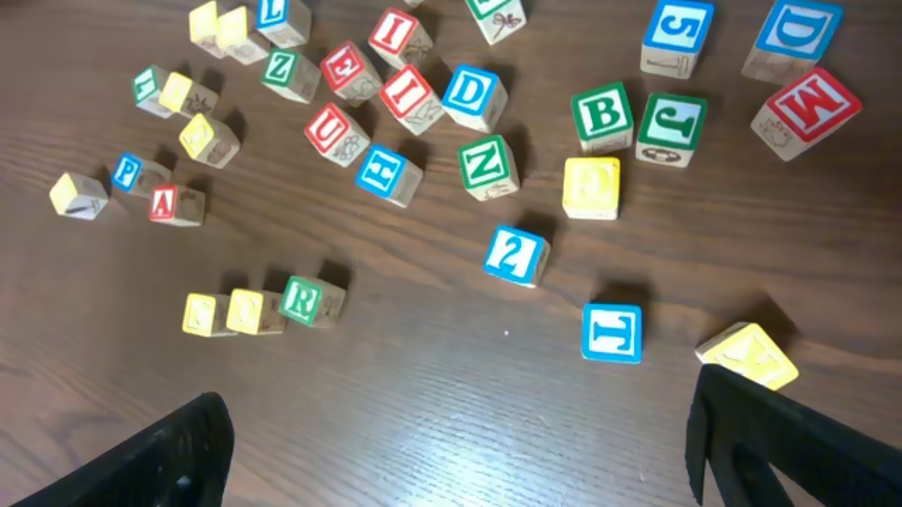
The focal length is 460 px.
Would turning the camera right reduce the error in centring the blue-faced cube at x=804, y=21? yes
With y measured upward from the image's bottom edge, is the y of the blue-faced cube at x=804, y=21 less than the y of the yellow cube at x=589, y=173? no
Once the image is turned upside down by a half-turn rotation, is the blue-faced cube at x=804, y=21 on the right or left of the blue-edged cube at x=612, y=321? left
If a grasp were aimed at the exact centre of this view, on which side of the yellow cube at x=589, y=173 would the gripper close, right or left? left
